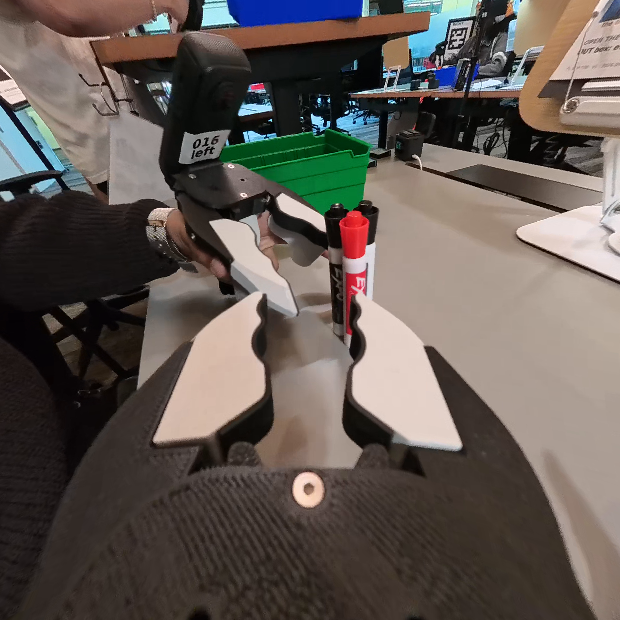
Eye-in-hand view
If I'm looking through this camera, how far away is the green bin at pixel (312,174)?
About 15.0 inches.
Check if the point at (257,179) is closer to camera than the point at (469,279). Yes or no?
Yes.
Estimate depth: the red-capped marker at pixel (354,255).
About 6.9 inches.
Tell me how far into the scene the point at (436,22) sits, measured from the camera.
About 183.3 inches.
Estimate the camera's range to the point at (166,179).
About 8.9 inches.
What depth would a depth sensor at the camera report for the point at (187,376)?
About 3.1 inches.
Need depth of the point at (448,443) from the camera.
About 2.5 inches.
